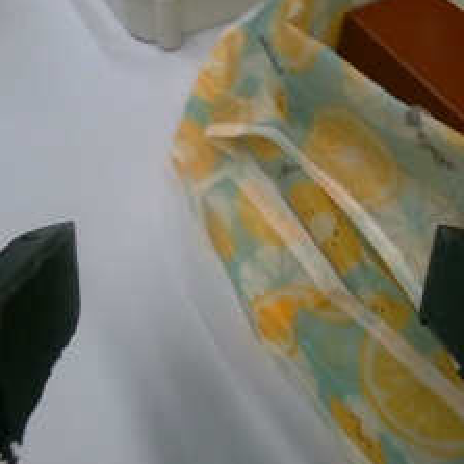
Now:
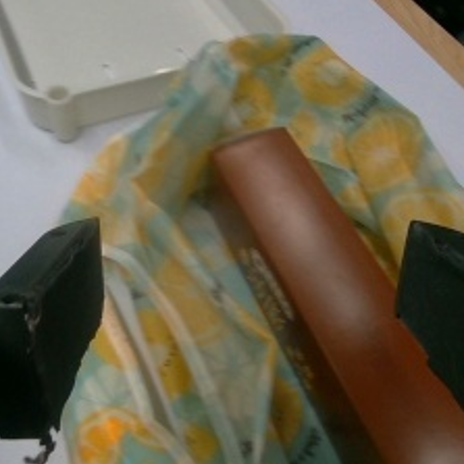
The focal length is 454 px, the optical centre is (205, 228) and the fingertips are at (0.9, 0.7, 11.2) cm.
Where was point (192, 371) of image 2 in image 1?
[367, 238]
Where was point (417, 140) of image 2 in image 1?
out of view
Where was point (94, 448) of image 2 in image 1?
[270, 326]
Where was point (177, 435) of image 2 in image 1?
[365, 303]
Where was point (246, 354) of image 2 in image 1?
[437, 203]
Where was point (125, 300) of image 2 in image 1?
[267, 183]
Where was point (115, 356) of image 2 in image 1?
[273, 234]
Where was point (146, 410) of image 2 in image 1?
[325, 280]
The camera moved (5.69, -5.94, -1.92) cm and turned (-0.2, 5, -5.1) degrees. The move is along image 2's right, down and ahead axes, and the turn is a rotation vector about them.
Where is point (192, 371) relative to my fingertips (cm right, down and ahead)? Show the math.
Match in image 1: (367, 238)
Lens distortion: small
Without the rotation = (367, 238) rotated by (0.2, -5, 5.1) degrees = (322, 248)
Shift in x = 322 − 192 = 130 px
Pixels from centre = 322 − 205 = 117 px
Depth = (focal length × move right − pixels from centre × move ahead) ÷ shift = (454 × 5.69 − 117 × (-1.92)) ÷ 130 = (2583.26 − (-224.64)) ÷ 130 = 2807.9 ÷ 130 = 21.6 cm
Right of the camera = (x − centre x) × depth ÷ focal length = (192 − 205) × 21.6 ÷ 454 = -0.6 cm
Down from the camera = (y − centre y) × depth ÷ focal length = (371 − 228) × 21.6 ÷ 454 = 6.8 cm
From the fingertips = (right, down, depth) − fingertips = (-0.6, 6.8, 21.6) − (0.9, 0.7, 11.2) = (-1.5, 6.1, 10.4) cm
Between the fingers? no
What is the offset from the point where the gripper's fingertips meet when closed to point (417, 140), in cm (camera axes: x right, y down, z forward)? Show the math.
Match in image 1: out of view, so can't triangulate
Depth by eye ≈ 25.1 cm
Right of the camera = (x − centre x) × depth ÷ focal length = (417 − 205) × 25.1 ÷ 454 = 11.7 cm
Down from the camera = (y − centre y) × depth ÷ focal length = (140 − 228) × 25.1 ÷ 454 = -4.9 cm
From the fingertips = (right, down, depth) − fingertips = (11.7, -4.9, 25.1) − (0.9, 0.7, 11.2) = (10.8, -5.6, 13.9) cm
Between the fingers? no
